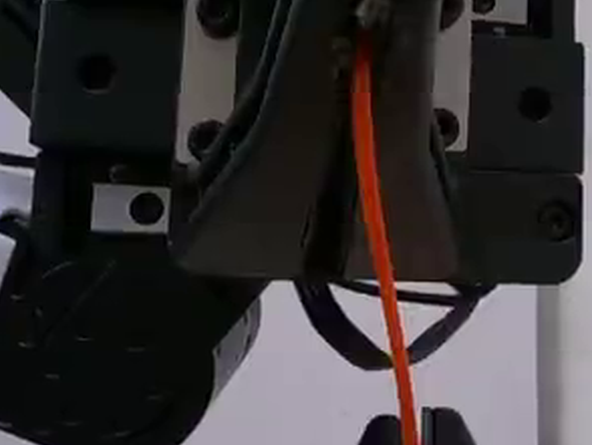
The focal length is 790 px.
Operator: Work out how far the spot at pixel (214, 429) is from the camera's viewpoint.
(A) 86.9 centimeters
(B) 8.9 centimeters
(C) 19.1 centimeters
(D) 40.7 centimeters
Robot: (A)
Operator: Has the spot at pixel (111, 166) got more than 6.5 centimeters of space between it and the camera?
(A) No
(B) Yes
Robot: (B)
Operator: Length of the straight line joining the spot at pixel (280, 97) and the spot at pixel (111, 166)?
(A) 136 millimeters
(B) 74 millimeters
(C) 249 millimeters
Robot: (B)
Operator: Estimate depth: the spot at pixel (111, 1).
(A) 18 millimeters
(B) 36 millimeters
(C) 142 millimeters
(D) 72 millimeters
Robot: (C)
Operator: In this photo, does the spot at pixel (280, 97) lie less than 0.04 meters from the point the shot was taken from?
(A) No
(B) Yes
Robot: (A)
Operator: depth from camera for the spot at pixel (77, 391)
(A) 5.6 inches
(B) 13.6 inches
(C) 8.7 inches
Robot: (C)
